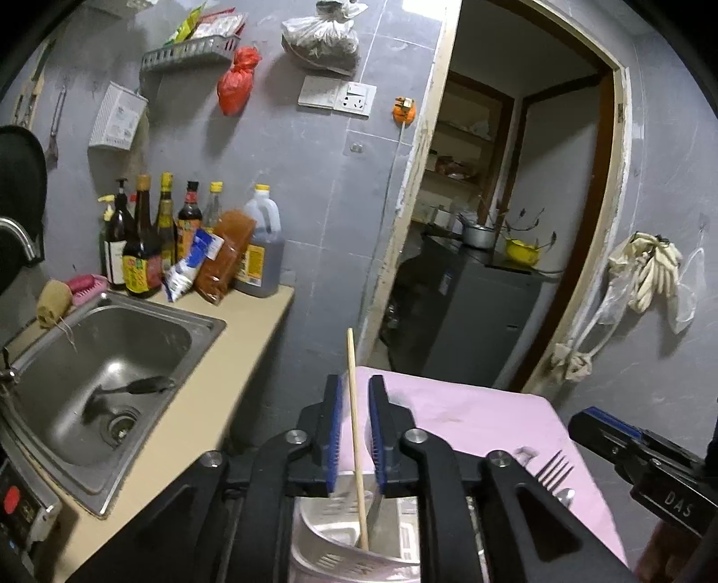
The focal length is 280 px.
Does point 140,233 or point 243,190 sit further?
point 243,190

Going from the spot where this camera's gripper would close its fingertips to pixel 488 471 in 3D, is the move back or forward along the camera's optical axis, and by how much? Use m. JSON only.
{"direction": "back", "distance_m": 0.068}

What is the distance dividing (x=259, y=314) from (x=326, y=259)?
0.23 metres

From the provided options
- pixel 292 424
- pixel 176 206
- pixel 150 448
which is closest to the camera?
pixel 150 448

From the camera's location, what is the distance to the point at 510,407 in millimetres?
462

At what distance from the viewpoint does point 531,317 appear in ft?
3.95

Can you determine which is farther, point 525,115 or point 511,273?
point 525,115

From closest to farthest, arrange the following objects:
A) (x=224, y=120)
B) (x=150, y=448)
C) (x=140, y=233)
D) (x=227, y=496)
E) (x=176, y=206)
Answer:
1. (x=227, y=496)
2. (x=150, y=448)
3. (x=140, y=233)
4. (x=224, y=120)
5. (x=176, y=206)

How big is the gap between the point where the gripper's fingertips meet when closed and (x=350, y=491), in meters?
0.12

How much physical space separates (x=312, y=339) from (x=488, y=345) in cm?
91.9

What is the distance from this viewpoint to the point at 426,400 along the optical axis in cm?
43.5

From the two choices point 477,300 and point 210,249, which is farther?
point 477,300

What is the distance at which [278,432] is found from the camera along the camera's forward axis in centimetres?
96.9

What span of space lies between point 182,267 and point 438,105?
717mm

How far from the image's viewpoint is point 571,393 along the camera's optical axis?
2.640 feet

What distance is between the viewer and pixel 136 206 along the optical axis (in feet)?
1.36

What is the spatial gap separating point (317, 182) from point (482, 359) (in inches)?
45.18

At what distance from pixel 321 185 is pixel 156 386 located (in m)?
0.54

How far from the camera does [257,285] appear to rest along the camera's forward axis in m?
0.60

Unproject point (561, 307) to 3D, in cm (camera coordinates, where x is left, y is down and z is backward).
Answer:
(-77.5, -1.8, -82.8)

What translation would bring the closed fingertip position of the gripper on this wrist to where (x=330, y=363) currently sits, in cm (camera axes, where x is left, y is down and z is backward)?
(7.2, 11.9, -69.6)

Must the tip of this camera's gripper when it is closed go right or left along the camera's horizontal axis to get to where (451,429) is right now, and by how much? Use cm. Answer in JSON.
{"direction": "right", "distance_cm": 14.8}

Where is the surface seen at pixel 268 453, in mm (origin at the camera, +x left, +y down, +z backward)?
(26, 42, -71)

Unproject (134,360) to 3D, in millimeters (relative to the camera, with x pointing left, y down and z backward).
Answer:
(494, 107, -469)

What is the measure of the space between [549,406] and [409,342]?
103.6 centimetres

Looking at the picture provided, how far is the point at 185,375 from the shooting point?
34.7cm

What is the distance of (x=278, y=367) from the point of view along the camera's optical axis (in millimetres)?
830
